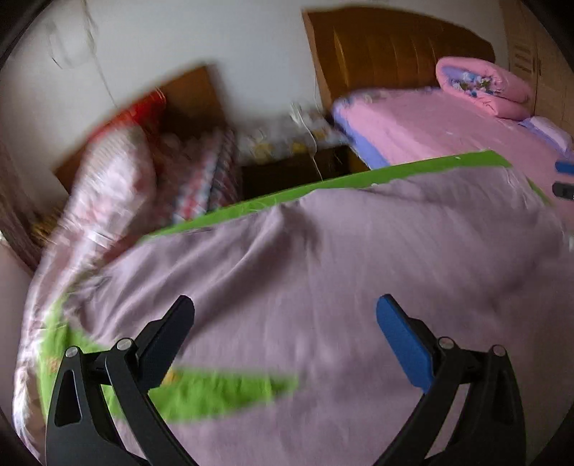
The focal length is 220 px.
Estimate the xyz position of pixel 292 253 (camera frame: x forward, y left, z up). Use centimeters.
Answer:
(24.4, -0.9, -2.0)

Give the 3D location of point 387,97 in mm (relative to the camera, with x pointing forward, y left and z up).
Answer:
(877, -519, 701)

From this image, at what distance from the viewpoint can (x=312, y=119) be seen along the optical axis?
105.2cm

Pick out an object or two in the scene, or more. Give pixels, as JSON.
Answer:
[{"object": "green cloth", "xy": [323, 186]}]

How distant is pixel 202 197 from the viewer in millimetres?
759

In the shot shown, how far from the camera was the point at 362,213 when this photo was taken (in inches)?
9.81

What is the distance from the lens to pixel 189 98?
3.367 feet

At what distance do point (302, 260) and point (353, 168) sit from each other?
3.141 feet

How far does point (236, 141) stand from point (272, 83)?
436mm

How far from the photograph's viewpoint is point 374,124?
767mm

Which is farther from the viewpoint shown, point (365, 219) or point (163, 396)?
point (365, 219)

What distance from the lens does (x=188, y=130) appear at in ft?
3.820

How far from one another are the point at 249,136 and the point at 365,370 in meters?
1.193

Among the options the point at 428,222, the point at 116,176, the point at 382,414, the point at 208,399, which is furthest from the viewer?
the point at 116,176

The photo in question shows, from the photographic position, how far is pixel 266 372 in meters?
0.160

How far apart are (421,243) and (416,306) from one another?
0.068m

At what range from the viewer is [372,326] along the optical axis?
6.29 inches

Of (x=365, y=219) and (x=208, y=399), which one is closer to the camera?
(x=208, y=399)
